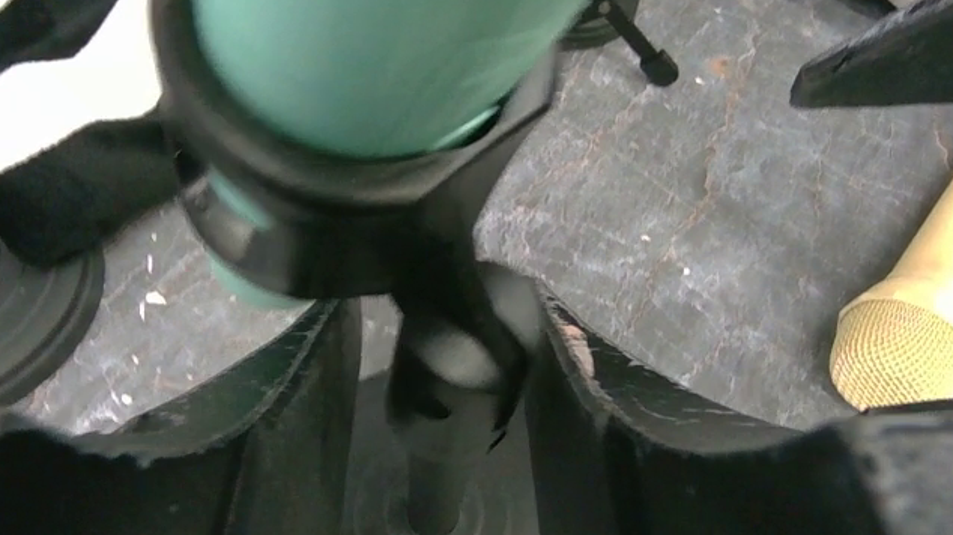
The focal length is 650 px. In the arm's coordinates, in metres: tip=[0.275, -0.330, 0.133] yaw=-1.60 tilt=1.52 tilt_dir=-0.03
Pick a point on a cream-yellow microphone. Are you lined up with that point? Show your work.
Cream-yellow microphone: at (908, 332)
Going straight down, the gripper lands at: (413, 452)
Error right in the image ≈ 0.186 m
Error up in the image ≈ 0.035 m
Image right, in the arm's axes = (cos(yaw), sin(yaw)) = (cos(-1.60), sin(-1.60)) = (-0.029, -1.000)
Image up, in the arm's axes = (-sin(yaw), cos(yaw)) = (1.000, -0.029)
Move = error right × image right + error up × image up = 0.186 × (-0.029, -1.000) + 0.035 × (1.000, -0.029) = (0.030, -0.187) m
New position = tip + move = (0.275, -0.330) + (0.030, -0.187) = (0.305, -0.517) m
Distance to move = √(0.030² + (-0.187)²) = 0.189 m
Lined up (within 0.02 m)? 0.189 ≥ 0.02, so no
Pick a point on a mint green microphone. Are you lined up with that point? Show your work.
Mint green microphone: at (399, 65)
Going straight down, the gripper lands at: (413, 452)
Error right in the image ≈ -0.011 m
Error up in the image ≈ -0.023 m (measured in the arm's xy plane; from this camera angle, the point appears above the landing spot)
Image right, in the arm's axes = (cos(yaw), sin(yaw)) = (cos(-1.60), sin(-1.60)) = (-0.029, -1.000)
Image up, in the arm's axes = (-sin(yaw), cos(yaw)) = (1.000, -0.029)
Move = error right × image right + error up × image up = -0.011 × (-0.029, -1.000) + (-0.023) × (1.000, -0.029) = (-0.023, 0.012) m
New position = tip + move = (0.275, -0.330) + (-0.023, 0.012) = (0.252, -0.318) m
Distance to move = √((-0.023)² + 0.012²) = 0.026 m
Lined up (within 0.02 m)? 0.026 ≥ 0.02, so no
